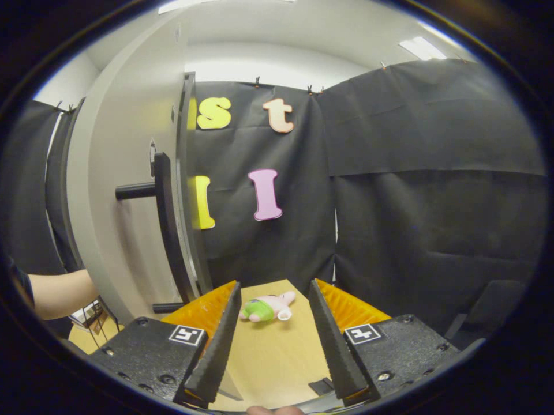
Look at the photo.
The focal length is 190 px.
Give the depth of the surface at (377, 294) relative to the camera. Use a full sentence.
The depth at the surface at (377, 294) is 895 mm.
Point to the small plush toy, then give the depth in millimeters. Write 'missing' for anything that's not in the picture.
(267, 307), 572 mm
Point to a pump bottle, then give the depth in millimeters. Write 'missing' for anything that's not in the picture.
missing
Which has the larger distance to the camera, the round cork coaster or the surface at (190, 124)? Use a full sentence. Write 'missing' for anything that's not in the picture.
missing
